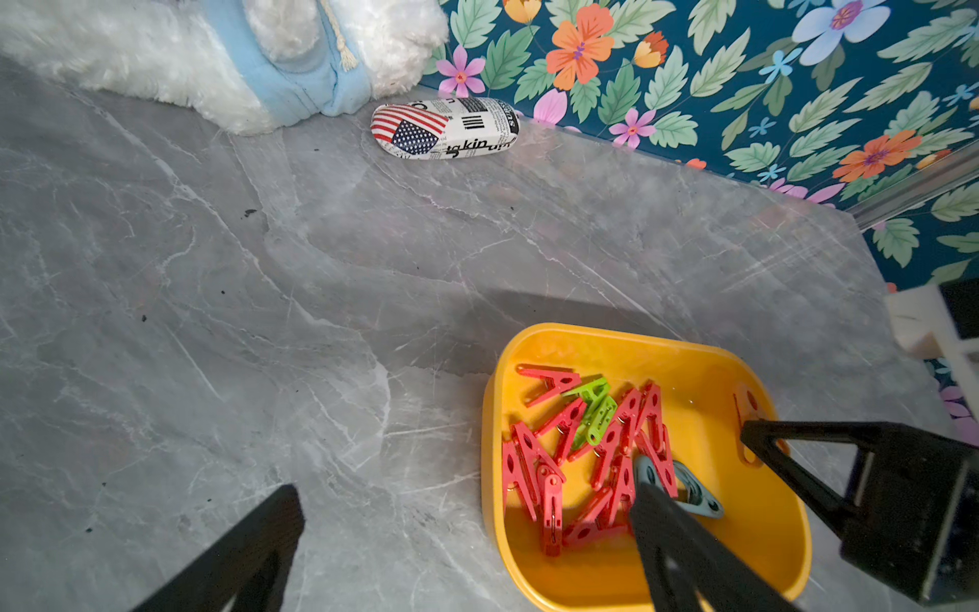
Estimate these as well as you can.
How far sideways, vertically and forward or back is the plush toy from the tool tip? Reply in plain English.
Using the gripper's own axes, the move from the fingertips to the plush toy is 15.5cm left, 12.6cm up and 23.8cm forward.

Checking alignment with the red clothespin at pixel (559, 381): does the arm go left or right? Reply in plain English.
For alignment with the red clothespin at pixel (559, 381), the direction of travel is right.

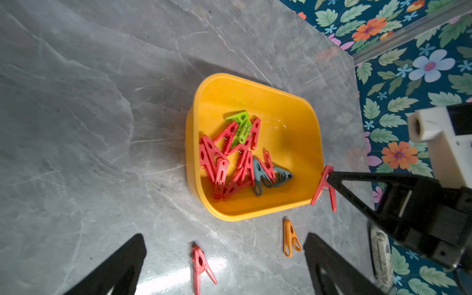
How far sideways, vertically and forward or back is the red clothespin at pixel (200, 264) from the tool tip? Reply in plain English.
Using the gripper's own axes, the move from the fingertips to the red clothespin at pixel (200, 264) is 3.6cm left, 13.4cm down and 6.4cm forward.

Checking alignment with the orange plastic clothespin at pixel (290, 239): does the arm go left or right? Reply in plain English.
For alignment with the orange plastic clothespin at pixel (290, 239), the direction of travel is right.

